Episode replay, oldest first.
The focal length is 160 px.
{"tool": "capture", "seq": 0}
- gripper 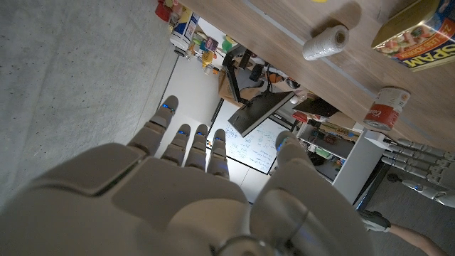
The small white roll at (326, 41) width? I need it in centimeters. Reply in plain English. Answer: Around 4.9 cm, I'd say.
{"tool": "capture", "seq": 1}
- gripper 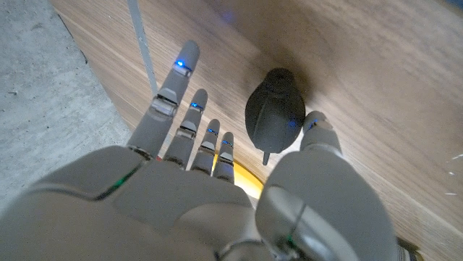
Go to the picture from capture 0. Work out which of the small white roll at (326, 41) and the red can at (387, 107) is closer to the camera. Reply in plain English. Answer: The small white roll.
